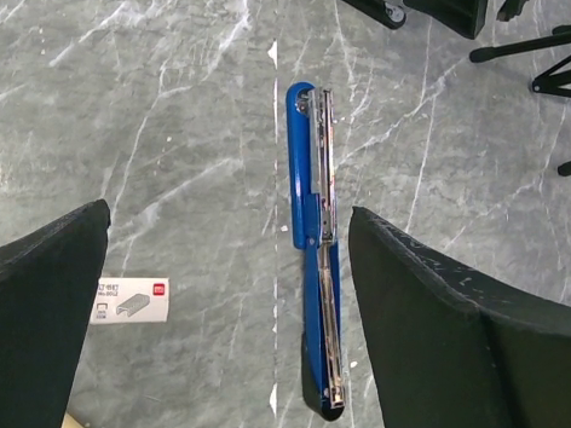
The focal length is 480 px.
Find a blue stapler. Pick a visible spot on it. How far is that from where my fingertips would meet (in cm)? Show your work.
Where the fingertips would meet: pixel (227, 215), depth ≈ 14.9 cm
Blue stapler: pixel (309, 104), depth ≈ 43.1 cm
Forward = object depth − fingertip depth = 43.1 − 14.9 = 28.2 cm
Right of the fingertips ≈ 6.3 cm
Down from the fingertips ≈ -6.7 cm
Total distance = √(forward² + right² + down²) = √(28.2² + 6.3² + (-6.7)²) = 29.7 cm
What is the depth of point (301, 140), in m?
0.427
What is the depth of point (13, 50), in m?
0.331
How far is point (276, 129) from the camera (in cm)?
43.0
